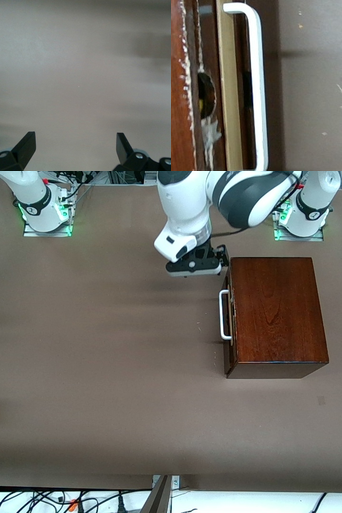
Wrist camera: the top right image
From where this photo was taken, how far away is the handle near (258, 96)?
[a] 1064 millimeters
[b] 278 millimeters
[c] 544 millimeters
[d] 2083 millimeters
b
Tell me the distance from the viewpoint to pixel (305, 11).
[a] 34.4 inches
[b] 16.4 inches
b
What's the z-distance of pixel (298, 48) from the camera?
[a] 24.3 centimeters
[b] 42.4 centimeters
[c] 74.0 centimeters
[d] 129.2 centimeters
b
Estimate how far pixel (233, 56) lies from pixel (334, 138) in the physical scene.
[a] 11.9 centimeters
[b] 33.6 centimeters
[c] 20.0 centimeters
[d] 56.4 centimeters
c
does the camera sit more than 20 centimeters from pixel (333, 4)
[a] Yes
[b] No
a
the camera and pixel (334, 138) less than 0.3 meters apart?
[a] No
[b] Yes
a
